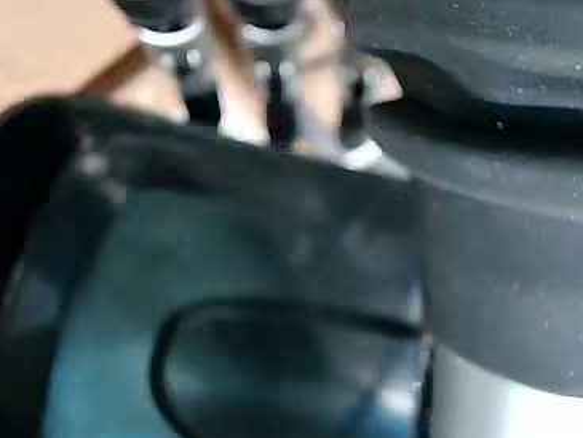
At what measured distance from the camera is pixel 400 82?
71 mm

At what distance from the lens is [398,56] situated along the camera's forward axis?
0.223ft

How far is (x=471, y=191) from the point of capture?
0.209ft

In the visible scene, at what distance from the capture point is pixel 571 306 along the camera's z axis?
6.5cm

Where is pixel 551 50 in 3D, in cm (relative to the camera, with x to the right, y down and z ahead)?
(2.9, -1.9, 5.5)

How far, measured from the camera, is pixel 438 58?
6.1 centimetres

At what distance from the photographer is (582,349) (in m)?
0.07

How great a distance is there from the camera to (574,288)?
2.52 inches

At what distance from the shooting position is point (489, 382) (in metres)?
0.07

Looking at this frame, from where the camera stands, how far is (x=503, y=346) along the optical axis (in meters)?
0.07

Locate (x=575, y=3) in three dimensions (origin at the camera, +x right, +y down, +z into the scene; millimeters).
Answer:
(31, -23, 54)
